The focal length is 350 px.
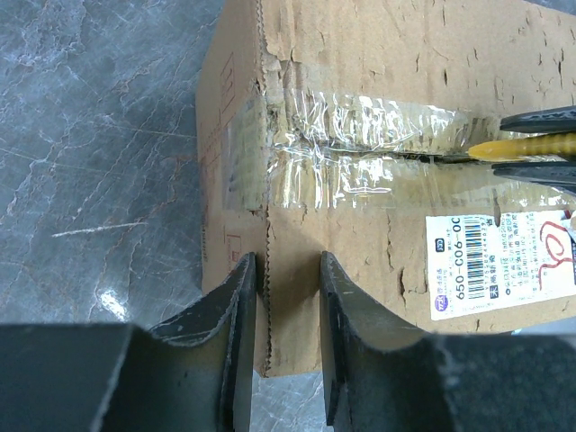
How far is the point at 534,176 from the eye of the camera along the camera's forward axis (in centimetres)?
13.8

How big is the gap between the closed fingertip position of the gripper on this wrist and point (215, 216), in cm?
9.8

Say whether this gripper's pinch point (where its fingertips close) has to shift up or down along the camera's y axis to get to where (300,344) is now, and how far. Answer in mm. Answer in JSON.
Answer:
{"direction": "down", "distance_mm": 33}

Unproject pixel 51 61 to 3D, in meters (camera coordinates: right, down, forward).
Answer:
(-0.188, -0.122, 0.272)

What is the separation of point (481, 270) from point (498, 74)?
4.12 inches

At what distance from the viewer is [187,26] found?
1.025 feet

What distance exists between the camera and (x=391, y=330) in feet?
0.237

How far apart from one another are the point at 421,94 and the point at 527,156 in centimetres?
5.4

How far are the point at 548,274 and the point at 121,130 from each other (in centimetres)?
31.9

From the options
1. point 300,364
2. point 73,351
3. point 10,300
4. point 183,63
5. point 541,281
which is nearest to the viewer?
point 73,351

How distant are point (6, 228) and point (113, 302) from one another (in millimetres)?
94

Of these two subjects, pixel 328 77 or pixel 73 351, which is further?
pixel 328 77

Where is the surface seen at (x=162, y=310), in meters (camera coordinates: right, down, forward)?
(-0.110, 0.079, 0.295)

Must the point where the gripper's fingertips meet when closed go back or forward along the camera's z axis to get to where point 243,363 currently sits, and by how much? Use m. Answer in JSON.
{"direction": "back", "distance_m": 0.059}

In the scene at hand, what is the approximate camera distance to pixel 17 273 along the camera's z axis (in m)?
0.258

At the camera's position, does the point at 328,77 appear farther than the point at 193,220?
No

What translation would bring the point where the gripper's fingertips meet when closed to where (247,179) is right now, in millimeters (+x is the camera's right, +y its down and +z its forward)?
(-18, -35, 4)

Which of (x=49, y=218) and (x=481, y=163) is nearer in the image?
(x=481, y=163)

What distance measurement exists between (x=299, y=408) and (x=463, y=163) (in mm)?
276

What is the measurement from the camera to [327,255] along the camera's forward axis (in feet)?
0.451

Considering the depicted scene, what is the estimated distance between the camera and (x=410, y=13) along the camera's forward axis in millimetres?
165

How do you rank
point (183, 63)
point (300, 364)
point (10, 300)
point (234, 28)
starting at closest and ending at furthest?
1. point (300, 364)
2. point (234, 28)
3. point (10, 300)
4. point (183, 63)

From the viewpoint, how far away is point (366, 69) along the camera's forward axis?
0.506 feet

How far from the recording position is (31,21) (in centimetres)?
26.8

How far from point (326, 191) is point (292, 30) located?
0.066 metres

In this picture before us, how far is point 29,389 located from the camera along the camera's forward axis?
0.031 m

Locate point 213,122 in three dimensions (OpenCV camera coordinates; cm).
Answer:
(-5.2, -6.2, 23.0)
